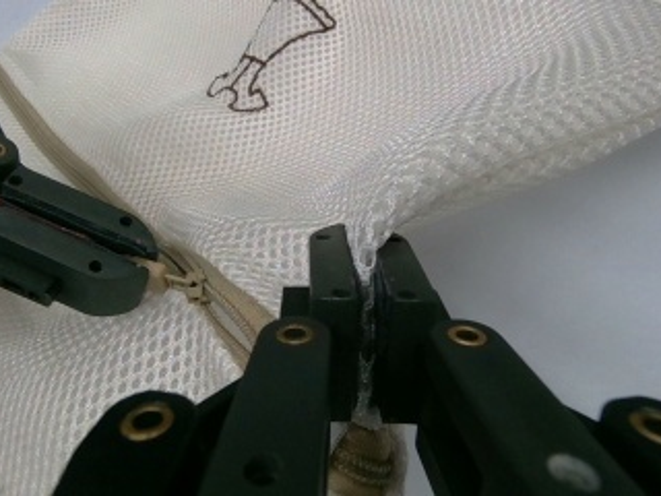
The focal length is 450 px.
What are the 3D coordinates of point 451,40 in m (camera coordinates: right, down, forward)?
(0.053, -0.092, 0.199)

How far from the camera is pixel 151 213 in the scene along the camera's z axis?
20.1cm

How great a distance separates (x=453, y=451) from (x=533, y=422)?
0.018 meters

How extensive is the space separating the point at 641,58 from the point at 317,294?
0.366 feet

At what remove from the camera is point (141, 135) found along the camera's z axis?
0.233m

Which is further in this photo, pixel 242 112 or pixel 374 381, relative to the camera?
pixel 242 112

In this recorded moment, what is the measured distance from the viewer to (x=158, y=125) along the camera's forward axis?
0.775ft

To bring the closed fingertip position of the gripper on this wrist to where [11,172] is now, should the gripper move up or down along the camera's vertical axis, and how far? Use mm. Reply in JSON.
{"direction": "up", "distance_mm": 23}

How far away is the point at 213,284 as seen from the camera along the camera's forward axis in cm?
12.6

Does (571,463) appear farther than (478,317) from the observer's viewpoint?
No

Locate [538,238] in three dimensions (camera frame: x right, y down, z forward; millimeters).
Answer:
(80, -4, 176)

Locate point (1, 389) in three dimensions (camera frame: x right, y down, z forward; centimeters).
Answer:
(-10.1, 4.4, 13.3)

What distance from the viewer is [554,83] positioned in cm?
11.4

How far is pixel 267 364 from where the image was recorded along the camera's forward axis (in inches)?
2.46

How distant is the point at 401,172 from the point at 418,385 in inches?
1.91

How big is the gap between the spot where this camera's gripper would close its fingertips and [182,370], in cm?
5.1

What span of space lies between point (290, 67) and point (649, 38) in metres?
0.157

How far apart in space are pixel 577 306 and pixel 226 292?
12.2 cm

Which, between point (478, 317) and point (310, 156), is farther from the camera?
point (310, 156)

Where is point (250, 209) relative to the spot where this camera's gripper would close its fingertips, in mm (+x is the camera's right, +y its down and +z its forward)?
(-40, -23, 82)

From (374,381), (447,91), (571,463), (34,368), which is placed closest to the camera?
(571,463)

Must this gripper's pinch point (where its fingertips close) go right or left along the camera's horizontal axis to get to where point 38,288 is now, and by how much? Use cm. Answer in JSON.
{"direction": "left", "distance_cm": 6.6}

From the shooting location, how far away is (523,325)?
0.524 feet

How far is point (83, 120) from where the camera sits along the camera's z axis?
257 millimetres

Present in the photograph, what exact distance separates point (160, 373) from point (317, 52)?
0.182 metres

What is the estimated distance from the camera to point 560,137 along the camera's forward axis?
4.12 inches

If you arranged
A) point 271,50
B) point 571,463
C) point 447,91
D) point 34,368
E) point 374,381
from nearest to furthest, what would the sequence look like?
point 571,463 → point 374,381 → point 34,368 → point 447,91 → point 271,50
